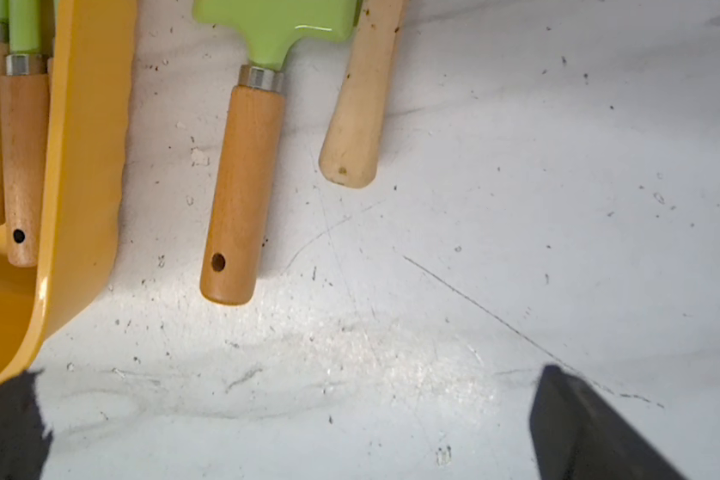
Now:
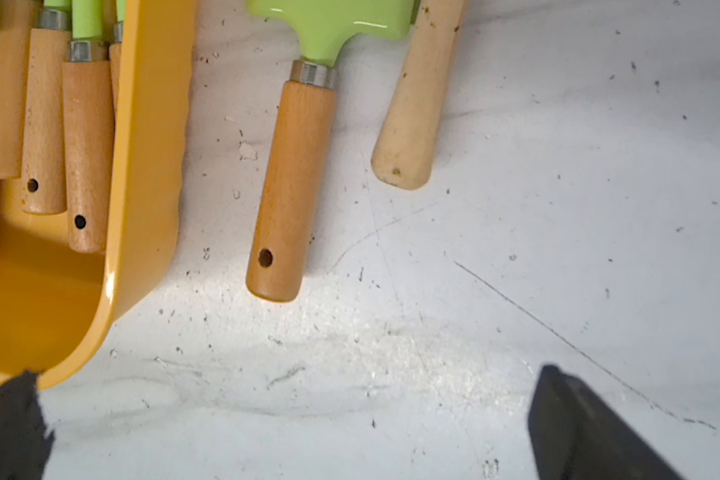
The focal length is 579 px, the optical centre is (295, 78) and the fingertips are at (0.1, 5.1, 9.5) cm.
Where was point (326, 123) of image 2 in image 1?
[275, 126]
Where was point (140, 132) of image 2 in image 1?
[73, 144]
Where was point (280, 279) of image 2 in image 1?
[233, 282]
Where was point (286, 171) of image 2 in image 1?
[237, 175]
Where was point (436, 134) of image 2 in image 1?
[381, 133]
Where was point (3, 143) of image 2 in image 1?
out of view
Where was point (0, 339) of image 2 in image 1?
out of view
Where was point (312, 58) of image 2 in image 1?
[259, 62]
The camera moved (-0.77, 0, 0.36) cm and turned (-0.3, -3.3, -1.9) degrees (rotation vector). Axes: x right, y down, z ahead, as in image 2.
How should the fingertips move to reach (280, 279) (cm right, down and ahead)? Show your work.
Same point in image 1: (233, 282)
Lens distortion: small
With the camera's turn undone = (233, 282) rotated by (0.3, 3.3, 1.9) degrees = (260, 276)
Disparity in x = 260 − 280 = -20 px
Pixels from centre = 260 − 295 = -35 px
Depth = (focal length × move right − pixels from centre × move ahead) ÷ disparity = (579 × (-0.77) − (-35) × 0.36) ÷ (-20) = (-445.83 − (-12.6)) ÷ (-20) = -433.23 ÷ (-20) = 21.7 cm
Right of the camera ≈ -0.6 cm
Down from the camera ≈ 7.0 cm
Offset = (right, down, depth) − fingertips = (-0.6, 7.0, 21.7) − (0.1, 5.1, 9.5) = (-0.7, 1.9, 12.2) cm
Between the fingers? no
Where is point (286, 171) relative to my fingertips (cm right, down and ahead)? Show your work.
Same point in image 1: (237, 175)
Lens distortion: small
With the camera's turn undone = (237, 175) rotated by (0.3, 3.3, 1.9) degrees = (267, 170)
Disparity in x = 267 − 286 = -19 px
Pixels from centre = 267 − 295 = -28 px
Depth = (focal length × move right − pixels from centre × move ahead) ÷ disparity = (579 × (-0.77) − (-28) × 0.36) ÷ (-19) = (-445.83 − (-10.08)) ÷ (-19) = -435.75 ÷ (-19) = 22.9 cm
Right of the camera ≈ -0.4 cm
Down from the camera ≈ 3.4 cm
Offset = (right, down, depth) − fingertips = (-0.4, 3.4, 22.9) − (0.1, 5.1, 9.5) = (-0.5, -1.7, 13.4) cm
Between the fingers? no
